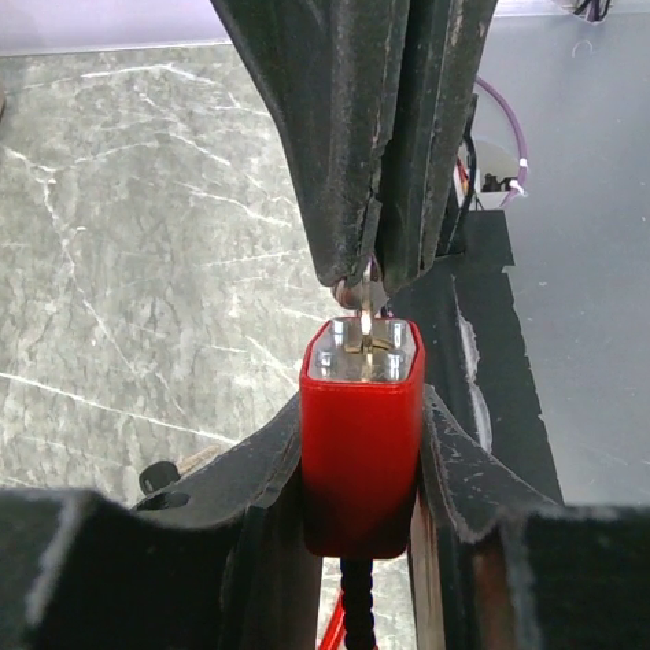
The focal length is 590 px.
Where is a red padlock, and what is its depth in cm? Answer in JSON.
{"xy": [362, 376], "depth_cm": 8.8}
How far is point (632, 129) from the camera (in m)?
0.65
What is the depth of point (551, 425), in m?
0.48
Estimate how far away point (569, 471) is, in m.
0.47
